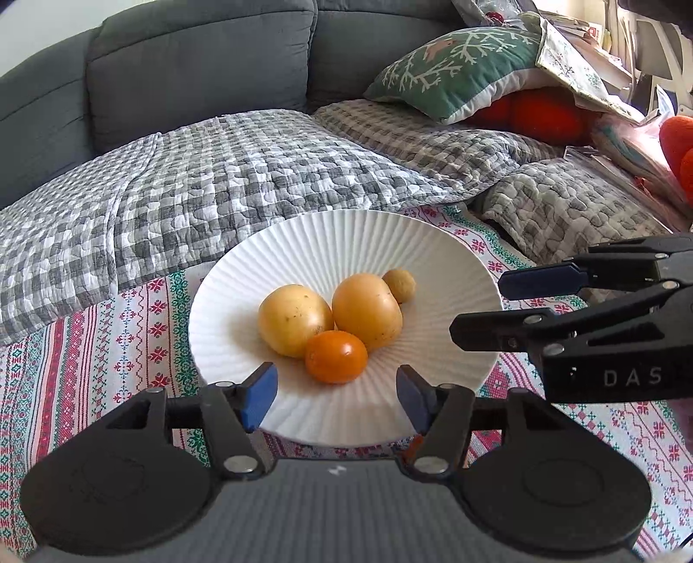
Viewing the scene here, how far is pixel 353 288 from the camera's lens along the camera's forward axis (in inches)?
7.89

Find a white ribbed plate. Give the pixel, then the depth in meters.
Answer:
[347, 243], 0.278 meters

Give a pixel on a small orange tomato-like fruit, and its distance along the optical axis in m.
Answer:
(336,356), 0.176 m

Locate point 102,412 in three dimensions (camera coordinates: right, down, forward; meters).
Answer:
(-0.171, 0.085, 0.178)

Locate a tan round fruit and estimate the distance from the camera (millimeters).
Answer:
[399,285], 225 millimeters

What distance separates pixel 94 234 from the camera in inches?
10.24

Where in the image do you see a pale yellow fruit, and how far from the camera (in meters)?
[296,319], 0.192 meters

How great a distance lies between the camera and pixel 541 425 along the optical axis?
0.071 m

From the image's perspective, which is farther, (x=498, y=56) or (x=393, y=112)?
(x=393, y=112)

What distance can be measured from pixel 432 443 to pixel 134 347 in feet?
0.810

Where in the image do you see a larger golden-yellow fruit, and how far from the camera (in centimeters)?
(366, 312), 19.5 centimeters

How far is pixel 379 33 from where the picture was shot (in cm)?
63.1

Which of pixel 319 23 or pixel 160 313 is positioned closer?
pixel 160 313

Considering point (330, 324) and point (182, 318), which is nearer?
point (330, 324)

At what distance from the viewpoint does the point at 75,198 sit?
0.331m

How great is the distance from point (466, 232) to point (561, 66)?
1.270ft

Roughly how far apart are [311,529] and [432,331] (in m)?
0.185

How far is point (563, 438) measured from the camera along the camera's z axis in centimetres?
5.7

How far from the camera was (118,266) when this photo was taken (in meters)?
0.269

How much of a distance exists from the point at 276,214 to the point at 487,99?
1.206 ft

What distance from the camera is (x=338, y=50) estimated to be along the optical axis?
633 millimetres

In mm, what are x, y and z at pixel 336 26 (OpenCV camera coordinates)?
(-1, -687, 606)
